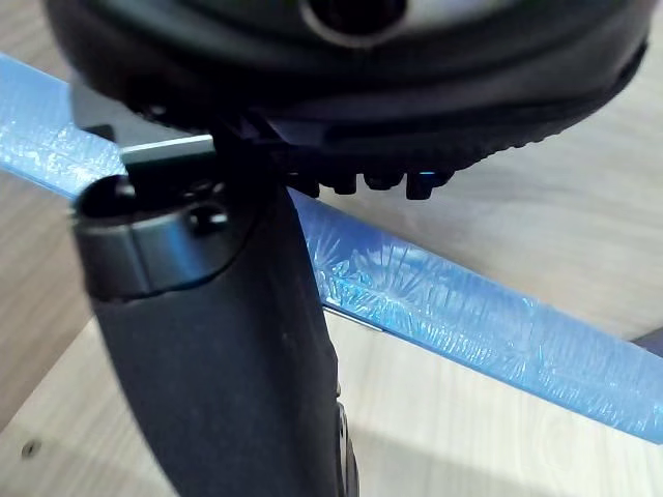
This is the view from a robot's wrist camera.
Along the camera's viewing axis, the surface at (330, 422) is 8 cm out.
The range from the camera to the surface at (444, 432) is 32 cm.
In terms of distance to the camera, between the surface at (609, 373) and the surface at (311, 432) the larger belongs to the surface at (609, 373).
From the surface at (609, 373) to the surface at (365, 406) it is 24 cm.
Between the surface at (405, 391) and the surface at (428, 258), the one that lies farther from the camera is the surface at (405, 391).
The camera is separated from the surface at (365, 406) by 32 cm.
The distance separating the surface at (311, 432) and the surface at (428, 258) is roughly 7 cm.
